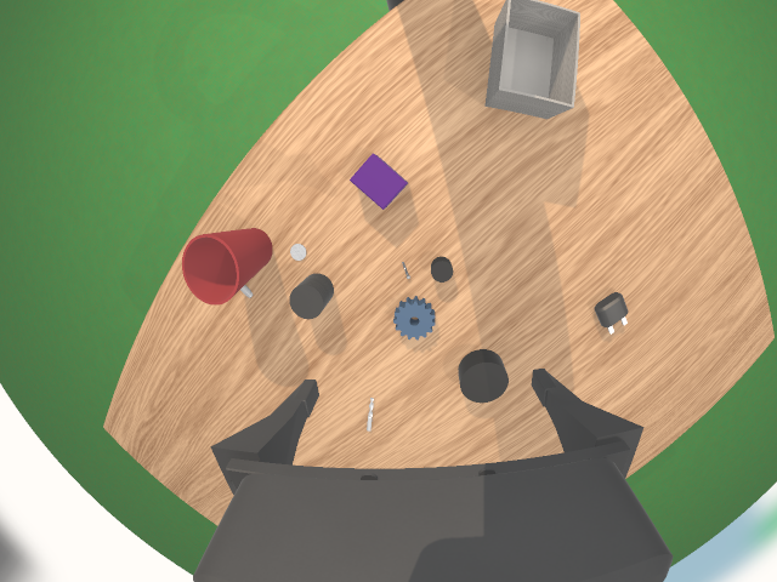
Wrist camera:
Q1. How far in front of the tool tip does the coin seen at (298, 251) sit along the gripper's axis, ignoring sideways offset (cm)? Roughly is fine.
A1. 25

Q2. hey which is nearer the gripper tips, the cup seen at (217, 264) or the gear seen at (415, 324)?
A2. gear

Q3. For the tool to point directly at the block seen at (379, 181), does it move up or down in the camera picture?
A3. up

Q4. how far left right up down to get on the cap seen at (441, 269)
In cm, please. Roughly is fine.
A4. right 2 and up 1

